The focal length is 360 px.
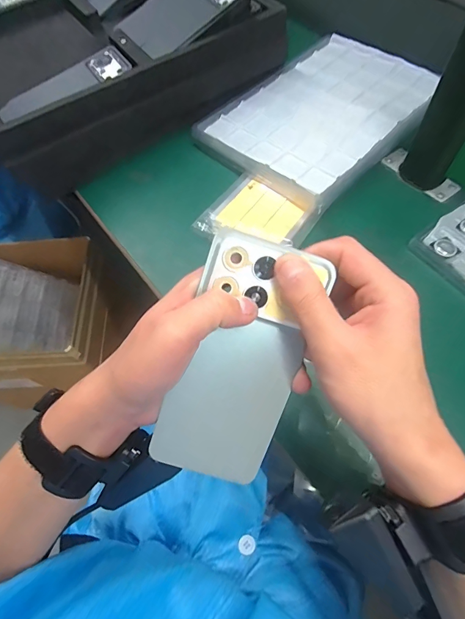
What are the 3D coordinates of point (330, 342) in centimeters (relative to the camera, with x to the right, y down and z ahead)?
(5.0, 1.7, 18.5)

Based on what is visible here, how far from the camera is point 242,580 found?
395 millimetres

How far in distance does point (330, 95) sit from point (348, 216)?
20.7cm

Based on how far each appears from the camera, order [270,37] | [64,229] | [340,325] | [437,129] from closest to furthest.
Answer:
1. [340,325]
2. [437,129]
3. [270,37]
4. [64,229]

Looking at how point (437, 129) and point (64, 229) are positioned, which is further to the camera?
point (64, 229)

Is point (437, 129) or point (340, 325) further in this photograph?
point (437, 129)

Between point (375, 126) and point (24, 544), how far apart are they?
0.571m

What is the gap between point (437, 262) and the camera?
41.3cm

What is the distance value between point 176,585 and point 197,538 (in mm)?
123

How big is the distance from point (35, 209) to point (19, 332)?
1.200ft

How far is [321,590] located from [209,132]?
0.593 m

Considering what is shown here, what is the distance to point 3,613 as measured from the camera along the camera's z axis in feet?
0.722

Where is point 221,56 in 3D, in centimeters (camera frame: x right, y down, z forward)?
(-1.5, -34.4, 49.5)

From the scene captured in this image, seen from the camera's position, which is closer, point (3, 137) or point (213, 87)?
point (3, 137)

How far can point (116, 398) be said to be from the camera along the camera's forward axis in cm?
20.2

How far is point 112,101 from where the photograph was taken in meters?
0.460

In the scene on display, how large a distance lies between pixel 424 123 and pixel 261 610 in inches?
20.34

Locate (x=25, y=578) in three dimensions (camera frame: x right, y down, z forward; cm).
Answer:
(-13.8, 18.0, 24.3)

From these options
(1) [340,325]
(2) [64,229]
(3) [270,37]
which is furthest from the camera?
(2) [64,229]

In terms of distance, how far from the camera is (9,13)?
54.3 centimetres

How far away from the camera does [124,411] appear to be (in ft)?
0.684

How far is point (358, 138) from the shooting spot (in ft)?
1.549

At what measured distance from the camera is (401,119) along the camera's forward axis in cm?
48.4
